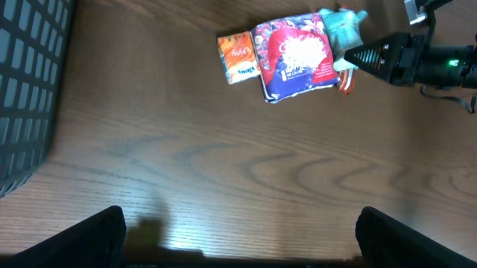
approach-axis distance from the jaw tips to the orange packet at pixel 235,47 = 33.6 cm
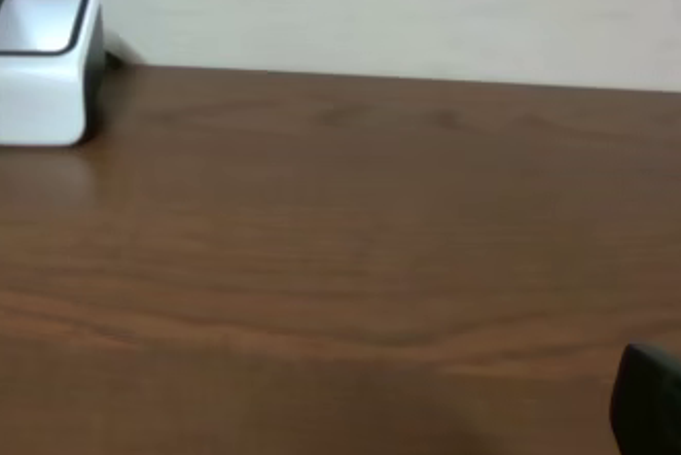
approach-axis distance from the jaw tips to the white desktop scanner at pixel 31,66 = 37.9 cm
